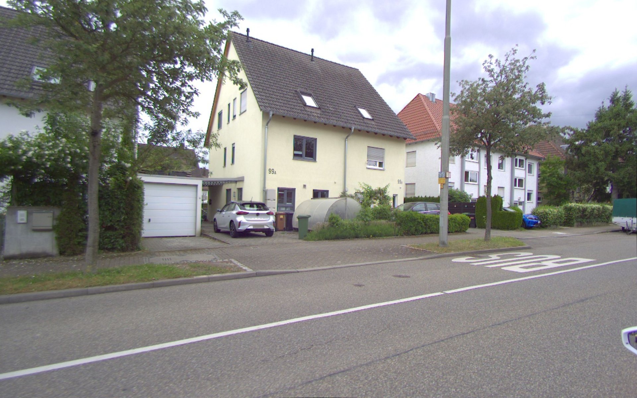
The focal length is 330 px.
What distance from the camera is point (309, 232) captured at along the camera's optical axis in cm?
1239

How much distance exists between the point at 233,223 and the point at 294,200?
17.2ft

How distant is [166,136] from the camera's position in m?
8.95

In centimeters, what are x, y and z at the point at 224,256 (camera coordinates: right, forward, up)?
(-248, 837, -135)

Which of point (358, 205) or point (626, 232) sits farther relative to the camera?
point (626, 232)

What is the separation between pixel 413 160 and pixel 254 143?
55.6 feet

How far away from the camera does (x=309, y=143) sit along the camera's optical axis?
21771 mm

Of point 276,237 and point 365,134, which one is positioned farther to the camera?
point 365,134

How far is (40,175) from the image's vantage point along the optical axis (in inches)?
329

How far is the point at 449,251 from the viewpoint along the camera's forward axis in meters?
10.2

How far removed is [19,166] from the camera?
7955 millimetres

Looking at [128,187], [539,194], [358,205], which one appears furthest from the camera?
[539,194]

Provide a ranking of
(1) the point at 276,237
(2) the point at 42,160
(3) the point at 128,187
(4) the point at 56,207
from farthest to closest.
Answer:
(1) the point at 276,237 > (3) the point at 128,187 > (4) the point at 56,207 > (2) the point at 42,160

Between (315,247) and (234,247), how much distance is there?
7.84 feet

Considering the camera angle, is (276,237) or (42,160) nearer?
(42,160)

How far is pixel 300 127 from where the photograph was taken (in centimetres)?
1751

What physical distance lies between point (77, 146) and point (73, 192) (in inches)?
53.6

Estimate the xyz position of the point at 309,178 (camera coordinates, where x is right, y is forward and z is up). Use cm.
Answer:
(-61, 1785, 121)

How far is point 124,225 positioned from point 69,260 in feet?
5.65

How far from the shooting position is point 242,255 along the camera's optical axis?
8.38 meters

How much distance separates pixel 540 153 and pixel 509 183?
6.41m

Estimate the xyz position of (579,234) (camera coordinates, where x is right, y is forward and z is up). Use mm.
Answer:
(13038, 16498, -1590)

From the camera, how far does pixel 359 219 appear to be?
44.7 ft
